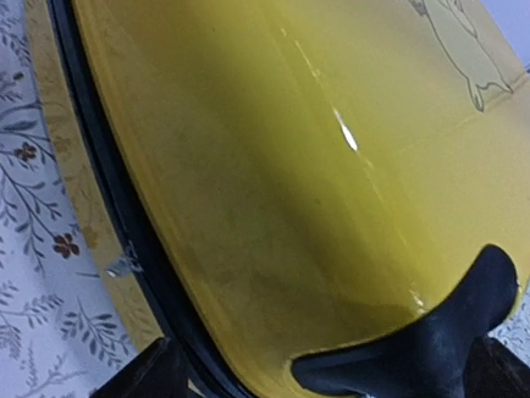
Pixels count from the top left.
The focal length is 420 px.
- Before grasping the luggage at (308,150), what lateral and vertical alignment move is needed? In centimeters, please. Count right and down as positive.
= [-0.5, -3.8]
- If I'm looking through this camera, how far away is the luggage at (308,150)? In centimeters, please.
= 11.4
